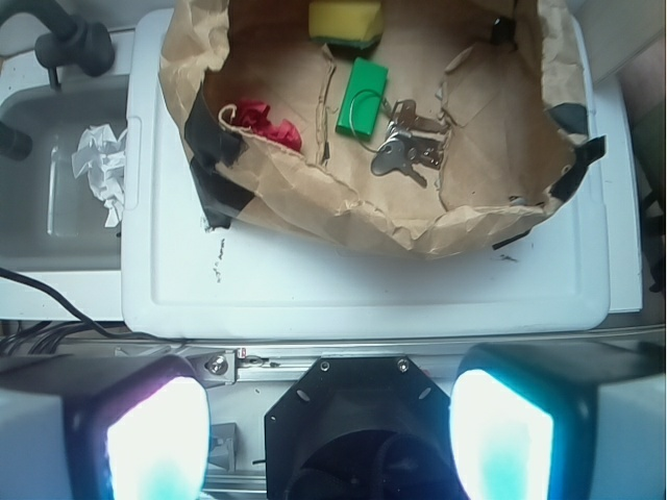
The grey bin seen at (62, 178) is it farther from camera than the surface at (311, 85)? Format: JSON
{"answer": true}
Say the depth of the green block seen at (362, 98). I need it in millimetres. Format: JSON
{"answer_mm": 276}
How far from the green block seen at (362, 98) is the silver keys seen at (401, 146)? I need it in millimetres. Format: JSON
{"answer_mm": 51}
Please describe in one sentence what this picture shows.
The picture shows a view from above of an open brown paper container holding several small items on a white plastic surface, with a grey sink to the left and parts of a gripper in the foreground.
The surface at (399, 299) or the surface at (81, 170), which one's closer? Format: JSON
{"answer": "surface at (399, 299)"}
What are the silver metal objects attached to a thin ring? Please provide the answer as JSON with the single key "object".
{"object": "keys"}
